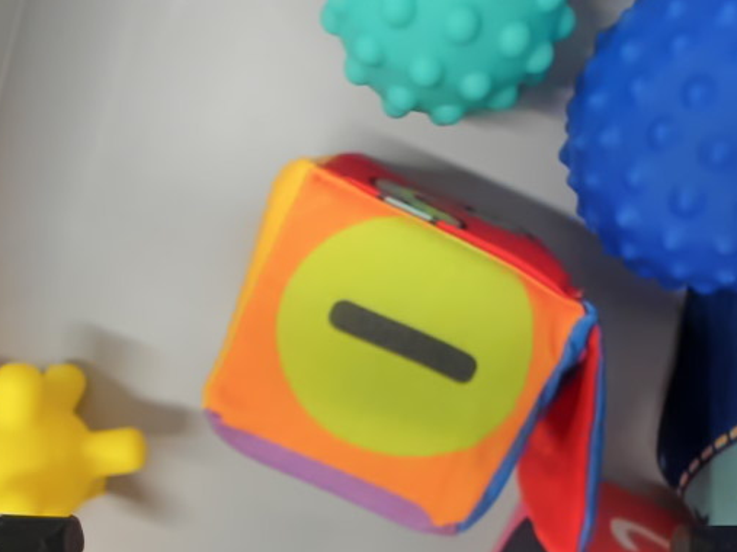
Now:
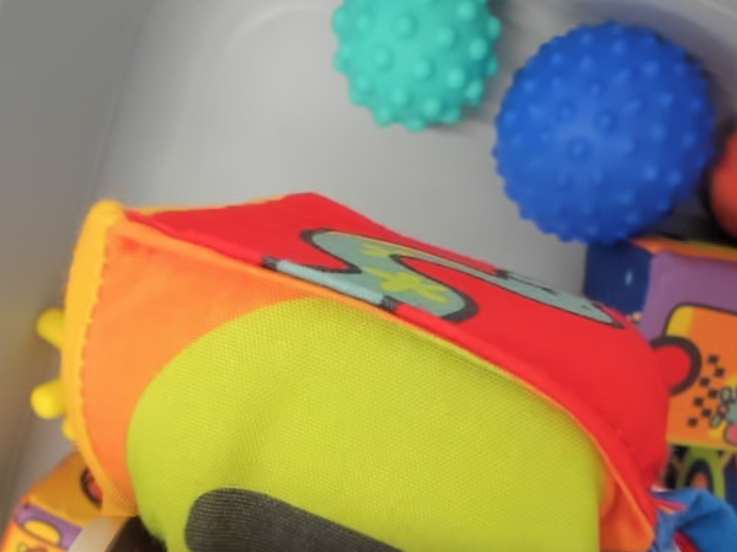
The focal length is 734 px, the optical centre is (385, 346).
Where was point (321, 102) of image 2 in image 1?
[310, 83]
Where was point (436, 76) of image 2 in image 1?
[483, 36]
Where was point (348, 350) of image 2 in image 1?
moved
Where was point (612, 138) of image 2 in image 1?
out of view
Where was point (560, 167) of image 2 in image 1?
[684, 181]
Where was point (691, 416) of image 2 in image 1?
out of view
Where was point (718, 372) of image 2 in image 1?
out of view
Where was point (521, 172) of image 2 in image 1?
[614, 186]
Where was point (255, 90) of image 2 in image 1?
[214, 67]
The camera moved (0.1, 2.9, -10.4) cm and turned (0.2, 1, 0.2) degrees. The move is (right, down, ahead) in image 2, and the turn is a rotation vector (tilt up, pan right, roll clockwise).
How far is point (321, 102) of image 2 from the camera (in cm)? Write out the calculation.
Match in image 1: (310, 83)
Lens distortion: small
Without the rotation = (310, 83) rotated by (-0.2, -1, -0.2) degrees = (296, 86)
Shift in x = 296 − 321 = -25 px
Pixels from centre = 296 − 385 = -89 px
Depth = (focal length × move right − pixels from centre × move ahead) ÷ shift = (734 × 0.1 − (-89) × (-10.4)) ÷ (-25) = (73.4 − 925.6) ÷ (-25) = -852.2 ÷ (-25) = 34.1 cm
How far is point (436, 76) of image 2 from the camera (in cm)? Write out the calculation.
Match in image 1: (483, 36)
Lens distortion: small
Without the rotation = (483, 36) rotated by (-0.2, -1, -0.2) degrees = (469, 39)
Shift in y = 39 − 76 = -37 px
Pixels from centre = 39 − 346 = -307 px
Depth = (focal length × move down − pixels from centre × move ahead) ÷ shift = (734 × 2.9 − (-307) × (-10.4)) ÷ (-37) = (2128.6 − 3192.8) ÷ (-37) = -1064.2 ÷ (-37) = 28.8 cm
